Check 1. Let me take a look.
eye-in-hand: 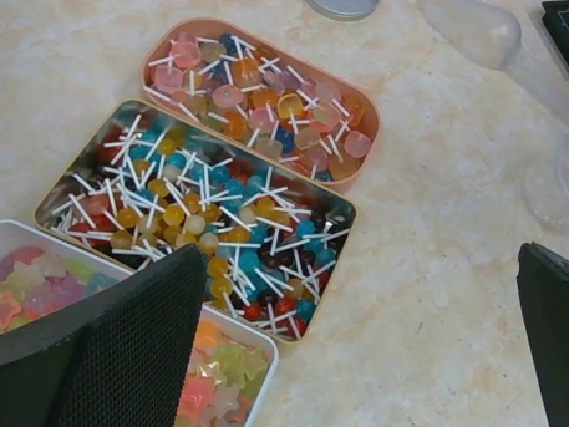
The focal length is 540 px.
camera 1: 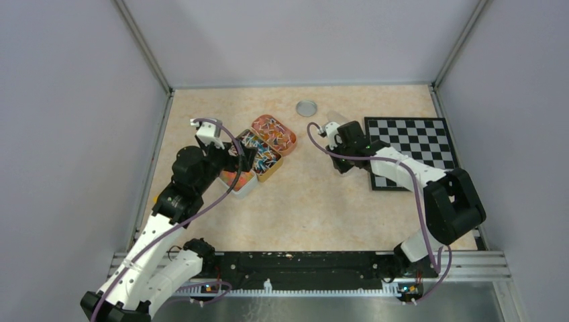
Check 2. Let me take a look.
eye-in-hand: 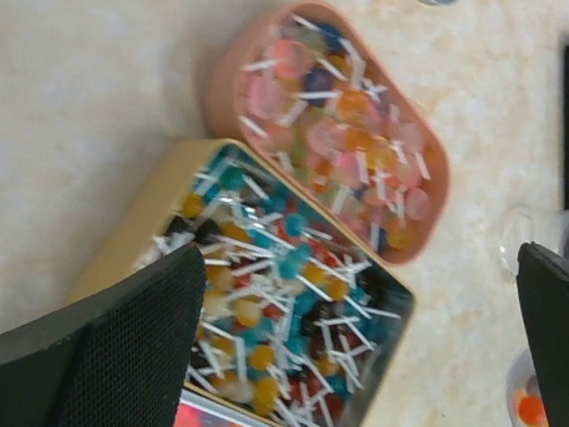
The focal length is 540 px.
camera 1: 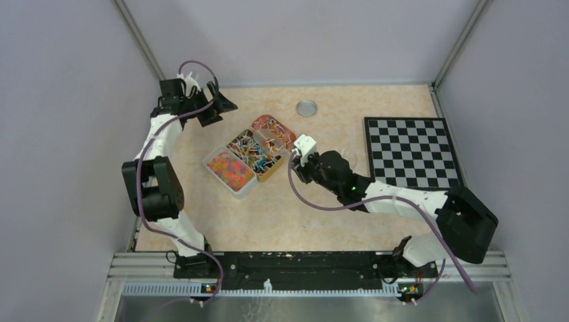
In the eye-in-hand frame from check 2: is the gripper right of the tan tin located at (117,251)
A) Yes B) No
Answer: A
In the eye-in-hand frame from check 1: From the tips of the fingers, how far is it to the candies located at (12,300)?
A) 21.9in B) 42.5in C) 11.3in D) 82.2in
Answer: C
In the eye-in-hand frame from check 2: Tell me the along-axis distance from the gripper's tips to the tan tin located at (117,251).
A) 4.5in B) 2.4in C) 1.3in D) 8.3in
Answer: B
